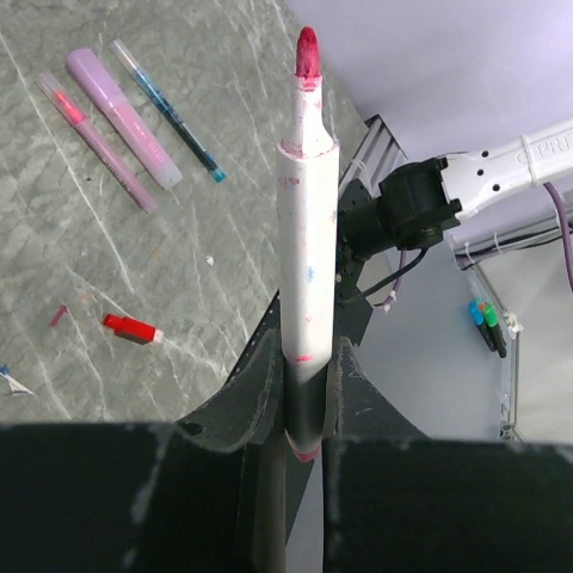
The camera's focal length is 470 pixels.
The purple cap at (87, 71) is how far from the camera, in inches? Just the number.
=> 13.7
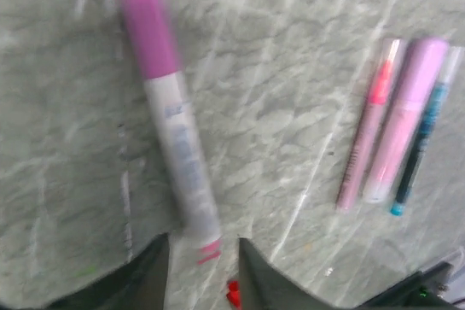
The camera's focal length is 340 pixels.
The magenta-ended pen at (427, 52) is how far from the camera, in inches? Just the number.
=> 8.4
